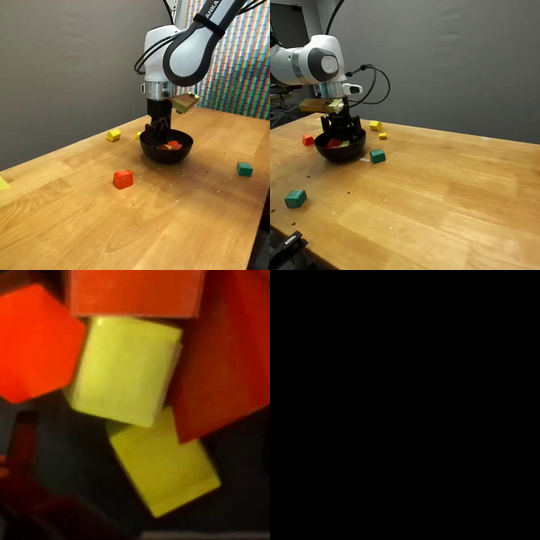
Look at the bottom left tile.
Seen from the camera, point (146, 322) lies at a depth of 14.1 cm.
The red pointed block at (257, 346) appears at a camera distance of 13.2 cm.
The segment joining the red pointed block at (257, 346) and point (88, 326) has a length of 4.8 cm.
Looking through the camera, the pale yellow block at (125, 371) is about 14.7 cm away.
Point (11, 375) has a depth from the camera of 14.2 cm.
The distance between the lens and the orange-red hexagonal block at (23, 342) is 13.8 cm.
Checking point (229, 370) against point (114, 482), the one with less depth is point (229, 370).
